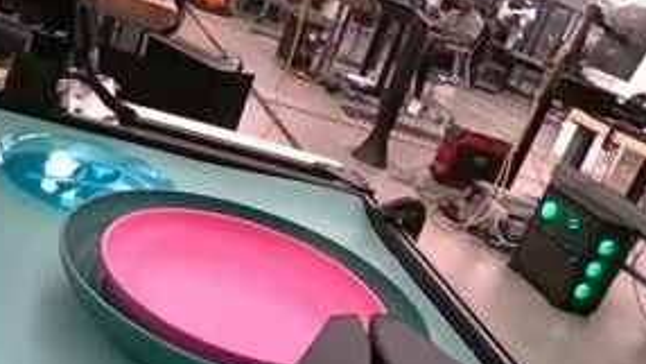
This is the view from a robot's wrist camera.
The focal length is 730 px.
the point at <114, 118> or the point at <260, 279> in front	the point at <260, 279>
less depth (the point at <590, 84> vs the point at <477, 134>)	the point at <590, 84>
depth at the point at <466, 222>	432 centimeters
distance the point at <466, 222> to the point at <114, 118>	371 centimeters
